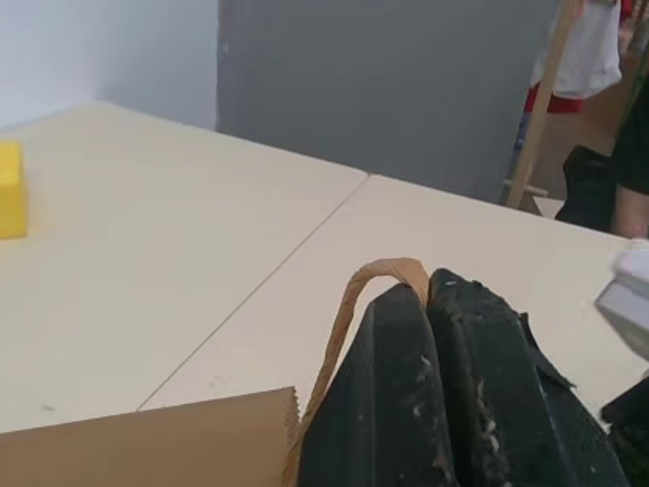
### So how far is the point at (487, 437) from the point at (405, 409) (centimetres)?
0.8

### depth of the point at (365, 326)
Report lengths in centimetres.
7.6

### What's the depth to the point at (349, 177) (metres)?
0.733

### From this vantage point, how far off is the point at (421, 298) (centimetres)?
8.8

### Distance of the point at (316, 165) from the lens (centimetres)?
75.5

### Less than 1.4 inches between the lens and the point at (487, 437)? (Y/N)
N.

